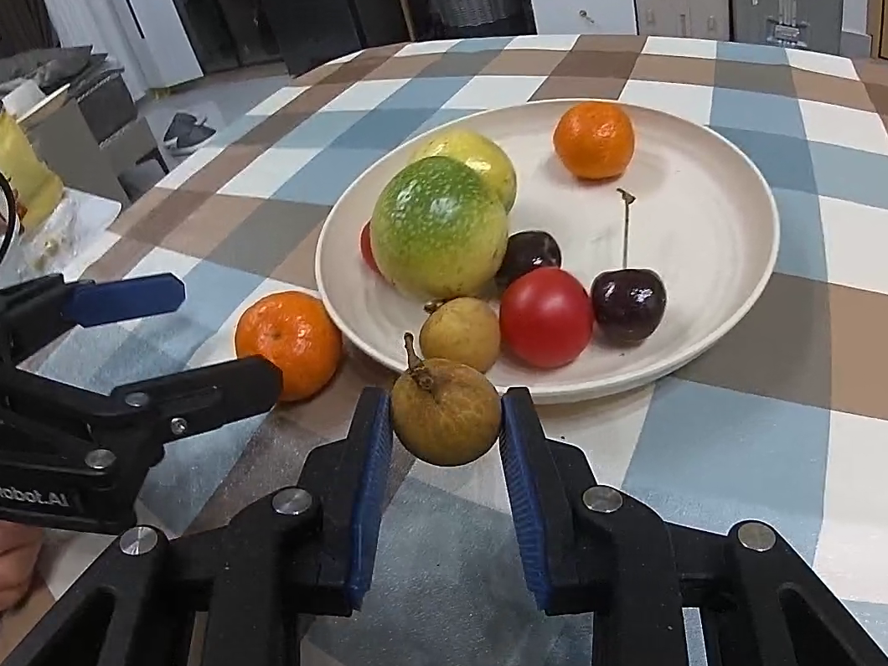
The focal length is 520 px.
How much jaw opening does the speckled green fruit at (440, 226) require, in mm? 47
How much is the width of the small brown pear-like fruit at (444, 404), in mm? 26
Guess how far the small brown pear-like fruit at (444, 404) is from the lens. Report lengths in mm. 109
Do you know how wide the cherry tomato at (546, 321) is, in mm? 32
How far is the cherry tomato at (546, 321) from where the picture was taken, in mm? 159
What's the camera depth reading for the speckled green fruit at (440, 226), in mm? 164
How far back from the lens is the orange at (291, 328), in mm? 178
